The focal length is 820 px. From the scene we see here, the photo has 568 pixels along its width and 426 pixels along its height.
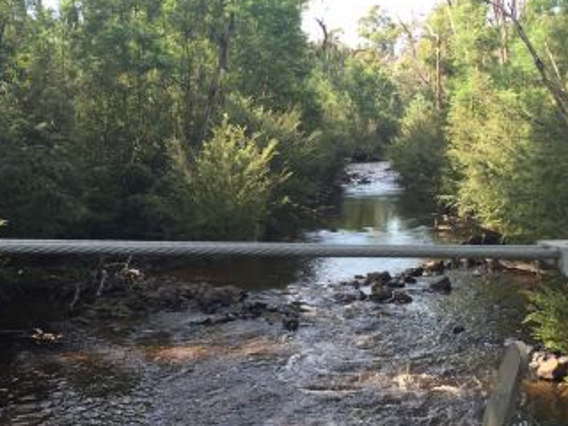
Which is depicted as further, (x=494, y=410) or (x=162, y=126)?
(x=162, y=126)

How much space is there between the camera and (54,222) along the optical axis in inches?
631

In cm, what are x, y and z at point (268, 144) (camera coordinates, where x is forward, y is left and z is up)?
(2252, 39, 183)

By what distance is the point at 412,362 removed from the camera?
11.2 meters

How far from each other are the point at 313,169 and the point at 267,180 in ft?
30.2

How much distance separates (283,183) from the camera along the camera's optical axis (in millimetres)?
23941

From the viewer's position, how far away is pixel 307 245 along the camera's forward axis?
2636mm

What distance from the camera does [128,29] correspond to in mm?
22179

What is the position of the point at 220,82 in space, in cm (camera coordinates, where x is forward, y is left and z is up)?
(2557, 189, 394)

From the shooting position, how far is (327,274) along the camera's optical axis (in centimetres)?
1816

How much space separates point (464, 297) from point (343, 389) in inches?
223

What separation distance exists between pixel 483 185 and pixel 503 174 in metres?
2.31

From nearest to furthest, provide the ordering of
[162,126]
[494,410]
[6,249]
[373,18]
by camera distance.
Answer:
[494,410], [6,249], [162,126], [373,18]

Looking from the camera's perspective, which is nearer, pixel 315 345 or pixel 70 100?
pixel 315 345

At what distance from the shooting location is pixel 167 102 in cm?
2299

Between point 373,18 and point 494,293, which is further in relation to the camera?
point 373,18

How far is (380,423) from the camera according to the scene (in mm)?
9042

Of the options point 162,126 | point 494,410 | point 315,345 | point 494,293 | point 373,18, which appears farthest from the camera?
point 373,18

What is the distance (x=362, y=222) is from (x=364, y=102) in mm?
32225

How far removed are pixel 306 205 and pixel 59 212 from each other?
13.9 m

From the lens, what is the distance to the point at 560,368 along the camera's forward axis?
34.3ft

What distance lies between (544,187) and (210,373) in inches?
292

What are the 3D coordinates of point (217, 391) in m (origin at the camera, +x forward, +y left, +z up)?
(10.24, 0.83, -2.23)
